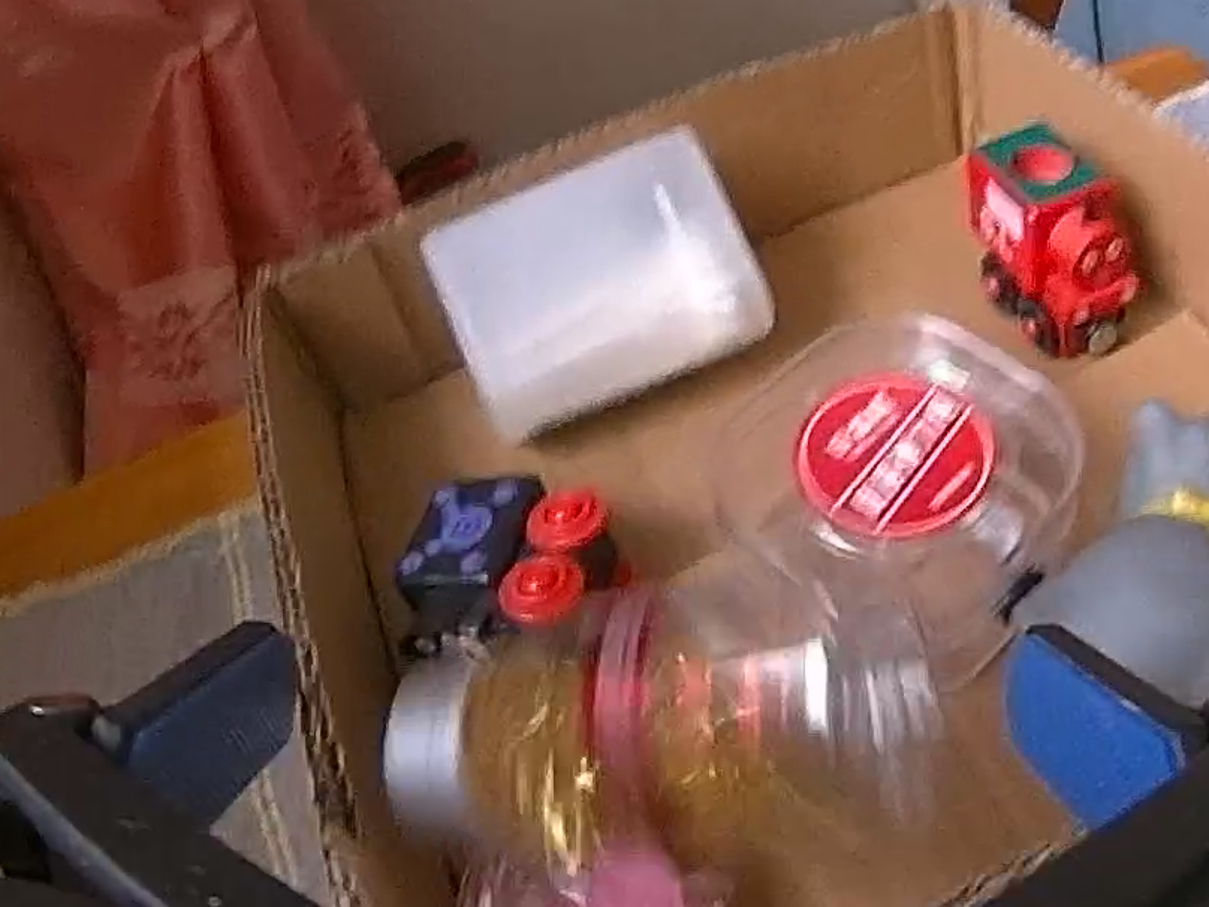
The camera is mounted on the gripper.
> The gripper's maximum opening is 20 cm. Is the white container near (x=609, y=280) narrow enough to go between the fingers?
yes
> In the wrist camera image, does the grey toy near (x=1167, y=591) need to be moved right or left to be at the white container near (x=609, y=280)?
left
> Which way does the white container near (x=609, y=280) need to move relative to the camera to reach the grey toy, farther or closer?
closer
